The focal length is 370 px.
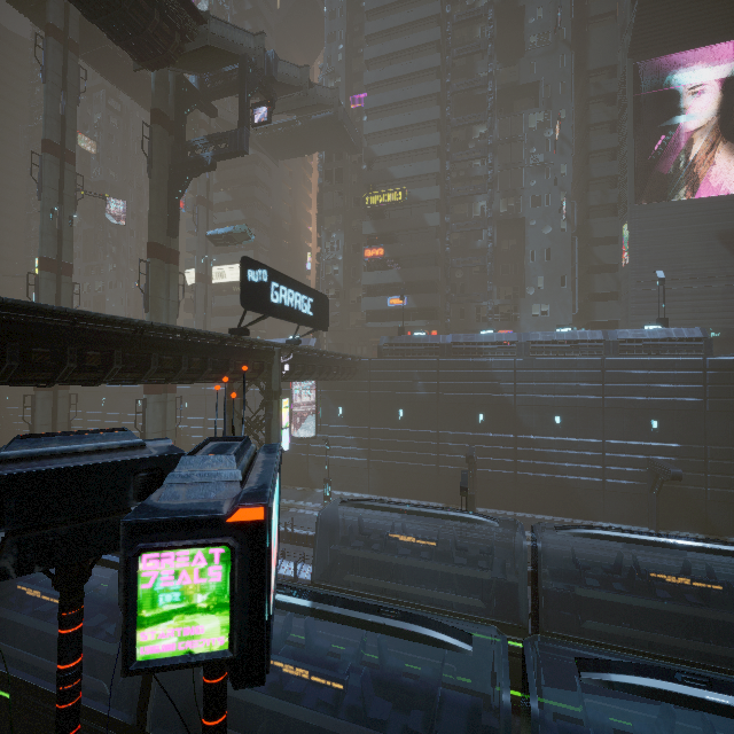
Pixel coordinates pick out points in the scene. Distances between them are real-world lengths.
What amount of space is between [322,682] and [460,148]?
49247 mm

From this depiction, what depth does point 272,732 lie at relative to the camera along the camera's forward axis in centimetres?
936

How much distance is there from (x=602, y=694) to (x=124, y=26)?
34.5 m

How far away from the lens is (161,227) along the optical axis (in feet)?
81.2

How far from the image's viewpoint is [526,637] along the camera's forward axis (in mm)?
12188

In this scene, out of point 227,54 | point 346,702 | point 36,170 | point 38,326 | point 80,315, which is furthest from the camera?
point 36,170

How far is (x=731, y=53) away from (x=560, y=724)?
184 feet

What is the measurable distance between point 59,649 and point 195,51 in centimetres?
2749

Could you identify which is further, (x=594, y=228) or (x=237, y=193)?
(x=237, y=193)

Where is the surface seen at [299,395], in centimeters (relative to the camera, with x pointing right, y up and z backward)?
(-634, -265, -3466)

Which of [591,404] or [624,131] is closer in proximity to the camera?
[591,404]

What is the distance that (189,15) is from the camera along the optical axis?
19906 mm

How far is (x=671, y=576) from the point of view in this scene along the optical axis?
11.1 m

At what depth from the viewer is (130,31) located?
1883cm

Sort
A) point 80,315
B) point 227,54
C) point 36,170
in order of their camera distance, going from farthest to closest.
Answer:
1. point 36,170
2. point 227,54
3. point 80,315

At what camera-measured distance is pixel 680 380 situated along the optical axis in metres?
25.3

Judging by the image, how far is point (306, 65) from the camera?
31.7 metres

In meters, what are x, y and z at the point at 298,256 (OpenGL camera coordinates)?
(-11.60, 18.81, -62.38)

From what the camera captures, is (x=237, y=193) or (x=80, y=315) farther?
(x=237, y=193)

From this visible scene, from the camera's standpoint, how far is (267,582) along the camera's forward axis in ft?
10.5

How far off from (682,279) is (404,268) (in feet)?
87.4

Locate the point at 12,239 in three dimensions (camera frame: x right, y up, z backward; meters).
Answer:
(-74.78, 26.94, -77.31)

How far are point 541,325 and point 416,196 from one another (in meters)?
19.9
